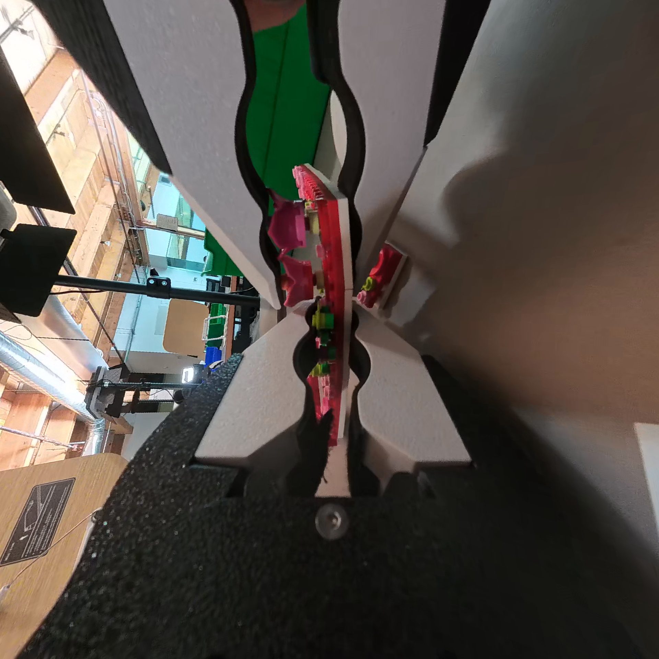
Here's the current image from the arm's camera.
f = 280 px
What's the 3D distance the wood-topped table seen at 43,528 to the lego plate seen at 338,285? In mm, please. About 398 mm.
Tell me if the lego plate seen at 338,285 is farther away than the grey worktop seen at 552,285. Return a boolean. True
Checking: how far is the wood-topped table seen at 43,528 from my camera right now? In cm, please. About 27.5 cm.
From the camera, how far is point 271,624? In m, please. About 0.039 m.
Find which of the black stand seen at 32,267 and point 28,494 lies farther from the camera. The black stand seen at 32,267.
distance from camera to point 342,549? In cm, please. About 4.6 cm.
